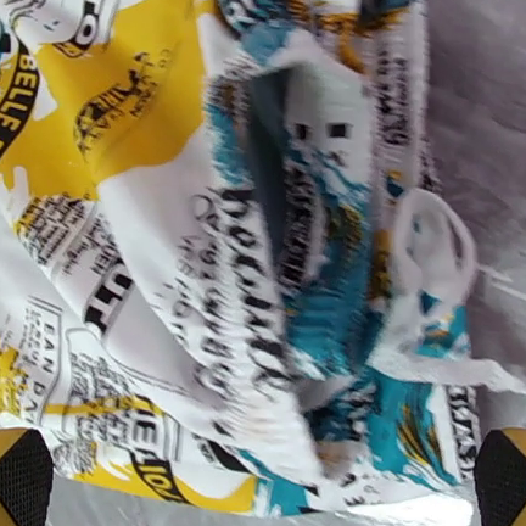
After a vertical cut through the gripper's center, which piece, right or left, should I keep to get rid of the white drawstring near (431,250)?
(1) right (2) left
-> (2)
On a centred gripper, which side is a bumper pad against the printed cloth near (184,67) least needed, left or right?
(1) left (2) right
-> (2)
